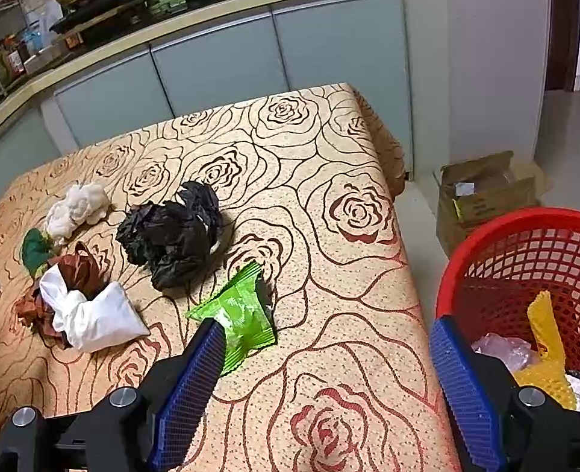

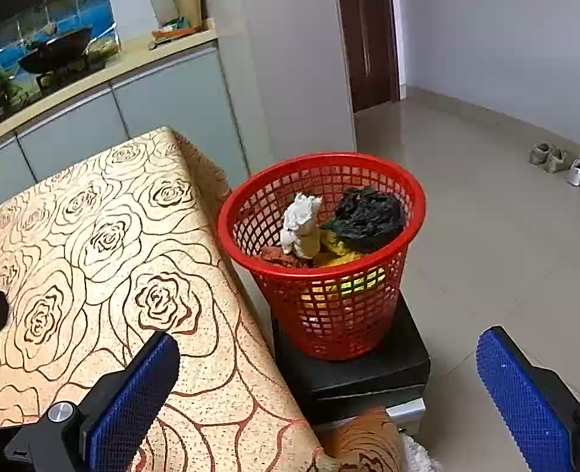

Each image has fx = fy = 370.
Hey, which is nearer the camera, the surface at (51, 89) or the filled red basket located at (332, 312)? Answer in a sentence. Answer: The filled red basket located at (332, 312) is closest.
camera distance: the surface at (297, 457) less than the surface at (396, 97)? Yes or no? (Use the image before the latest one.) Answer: yes
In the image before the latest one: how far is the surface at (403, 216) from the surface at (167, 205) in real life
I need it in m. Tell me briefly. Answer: Straight line: 1.097m.
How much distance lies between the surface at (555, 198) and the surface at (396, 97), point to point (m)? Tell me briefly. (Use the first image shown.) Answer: Close to 0.708m.
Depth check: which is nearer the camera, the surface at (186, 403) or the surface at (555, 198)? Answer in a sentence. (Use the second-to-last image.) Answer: It looks like the surface at (186, 403) is nearer.
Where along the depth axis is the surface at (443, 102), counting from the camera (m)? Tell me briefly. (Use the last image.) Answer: Roughly 2.101m.
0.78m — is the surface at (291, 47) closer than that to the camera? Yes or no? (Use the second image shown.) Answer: no
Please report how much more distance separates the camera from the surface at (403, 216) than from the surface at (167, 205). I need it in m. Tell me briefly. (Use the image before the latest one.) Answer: About 0.989m further away.
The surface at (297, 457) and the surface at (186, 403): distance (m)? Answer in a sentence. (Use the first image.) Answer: It's about 0.117m.
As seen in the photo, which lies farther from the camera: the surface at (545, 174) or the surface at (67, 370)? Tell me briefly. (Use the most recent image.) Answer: Probably the surface at (545, 174).
